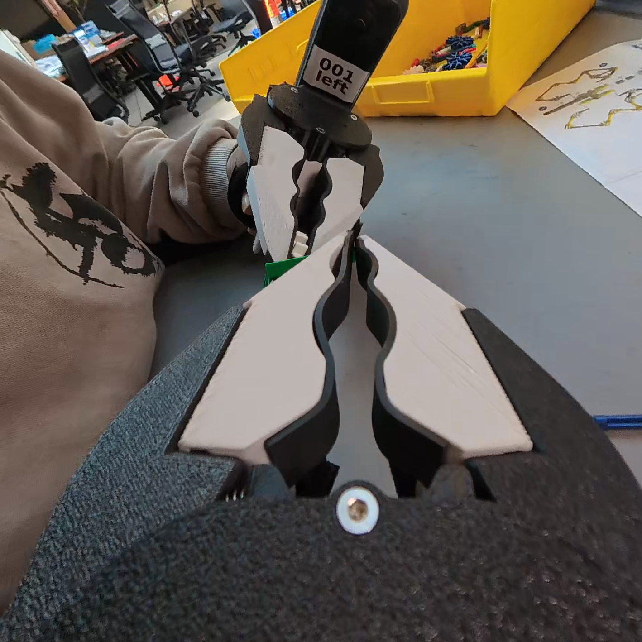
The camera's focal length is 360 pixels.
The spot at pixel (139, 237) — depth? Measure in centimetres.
It's roughly 39.7 centimetres from the lens.

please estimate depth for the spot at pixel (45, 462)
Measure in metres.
0.234 metres, roughly.

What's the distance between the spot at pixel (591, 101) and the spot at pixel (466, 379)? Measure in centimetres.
Estimated: 35.4 centimetres.

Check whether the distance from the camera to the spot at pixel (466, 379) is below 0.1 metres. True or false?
true

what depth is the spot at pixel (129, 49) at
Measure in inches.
The depth is 140.9 inches.

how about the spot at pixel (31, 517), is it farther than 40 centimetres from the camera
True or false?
false

